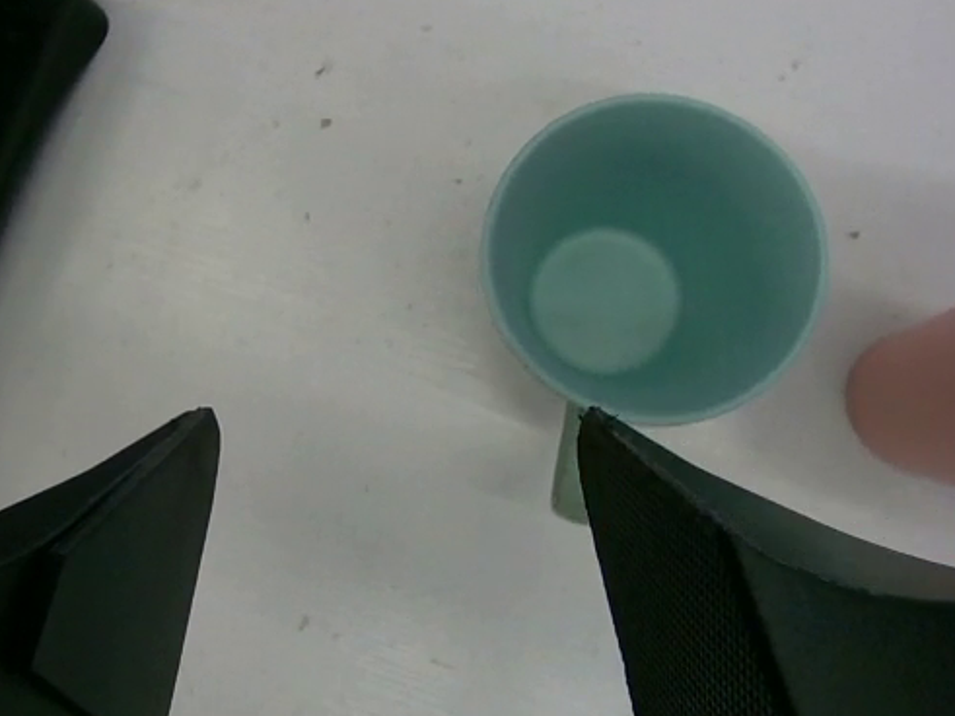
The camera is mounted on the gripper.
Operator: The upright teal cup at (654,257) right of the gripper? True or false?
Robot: True.
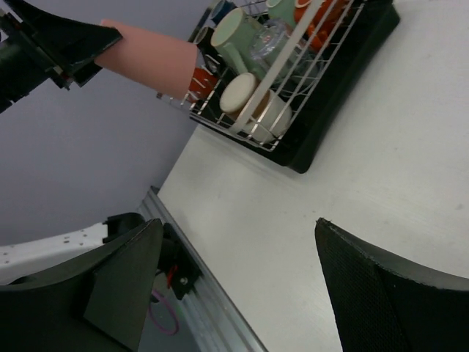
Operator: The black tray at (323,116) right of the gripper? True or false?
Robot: True.
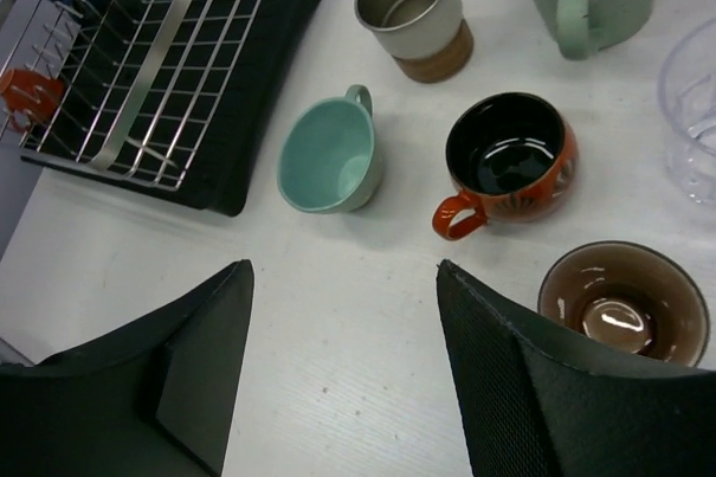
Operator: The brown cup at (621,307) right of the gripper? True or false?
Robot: True.
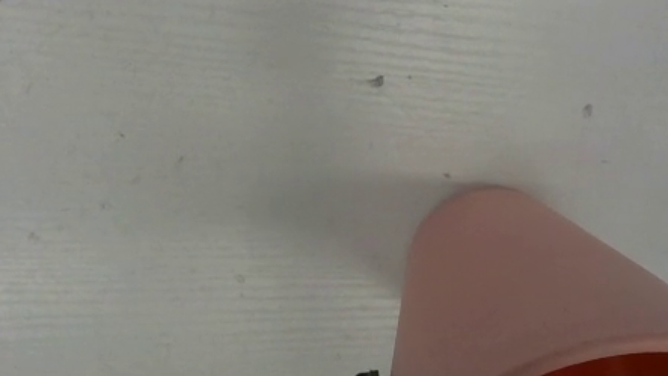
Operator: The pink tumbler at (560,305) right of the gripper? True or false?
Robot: True.
